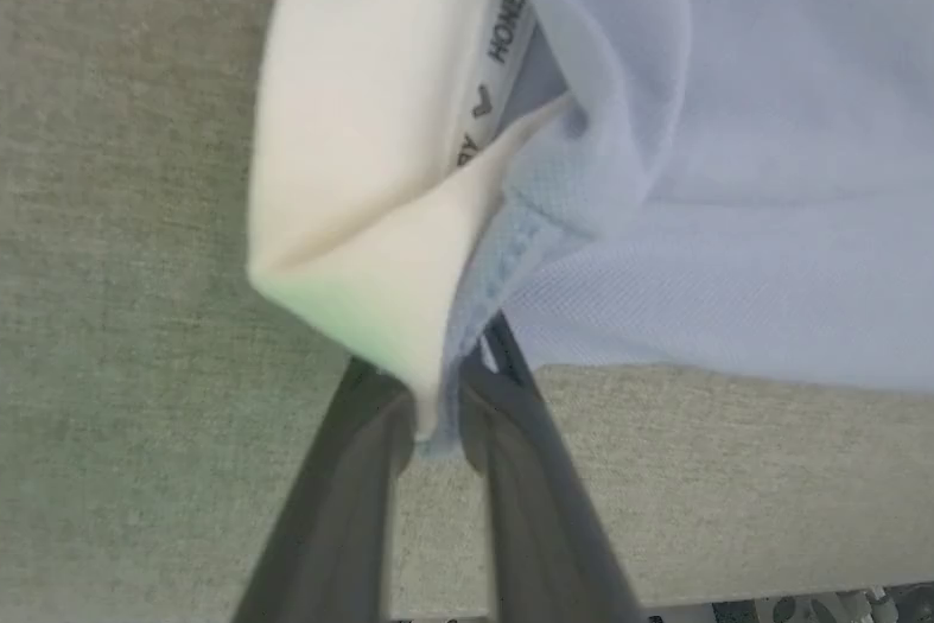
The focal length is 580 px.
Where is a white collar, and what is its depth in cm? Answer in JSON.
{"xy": [361, 150], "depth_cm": 9.6}
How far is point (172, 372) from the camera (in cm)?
11.0
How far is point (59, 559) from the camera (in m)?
0.12
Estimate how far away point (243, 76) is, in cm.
9.7
